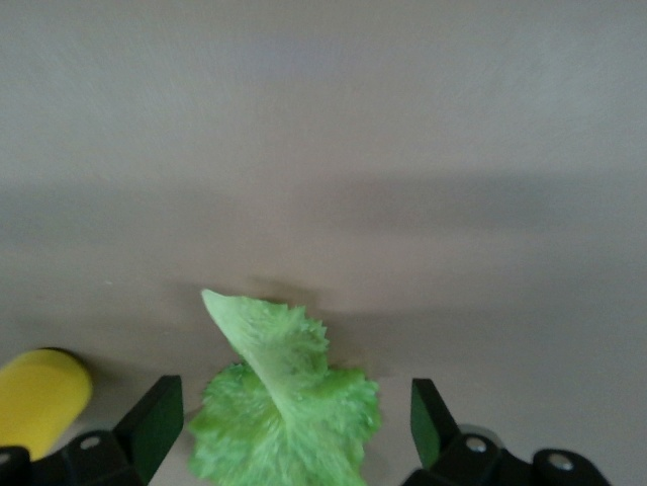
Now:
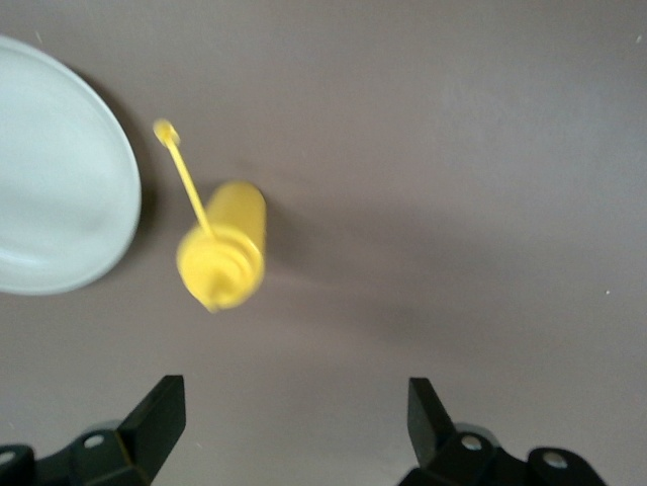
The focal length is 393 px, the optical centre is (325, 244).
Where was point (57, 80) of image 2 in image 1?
out of view
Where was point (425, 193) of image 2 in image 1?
[320, 277]
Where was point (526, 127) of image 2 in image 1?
[445, 124]
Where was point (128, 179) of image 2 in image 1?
out of view
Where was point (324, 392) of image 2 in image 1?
out of view
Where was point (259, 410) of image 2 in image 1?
out of view
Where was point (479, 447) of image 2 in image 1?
on the gripper
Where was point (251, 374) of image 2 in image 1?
out of view
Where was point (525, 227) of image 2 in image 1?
[509, 275]
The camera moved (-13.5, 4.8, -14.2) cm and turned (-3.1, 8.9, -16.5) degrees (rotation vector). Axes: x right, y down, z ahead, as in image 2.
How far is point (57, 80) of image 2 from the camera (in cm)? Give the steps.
Match in image 1: out of view, so can't triangulate
Depth ≈ 29.4 cm
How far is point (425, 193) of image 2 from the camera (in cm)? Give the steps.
Match in image 1: (320, 277)
Lens distortion: small
With the camera's turn undone = (320, 277) rotated by (3.1, -8.9, 16.5) degrees = (253, 245)
Shift in x = 253 - 425 = -172 px
Pixels from centre = 253 - 325 = -72 px
Depth = (focal length × move right - pixels from centre × move ahead) / shift = (393 × (-13.5) - (-72) × (-14.2)) / (-172) = (-5305.5 - 1022.4) / (-172) = -6327.9 / (-172) = 36.8 cm
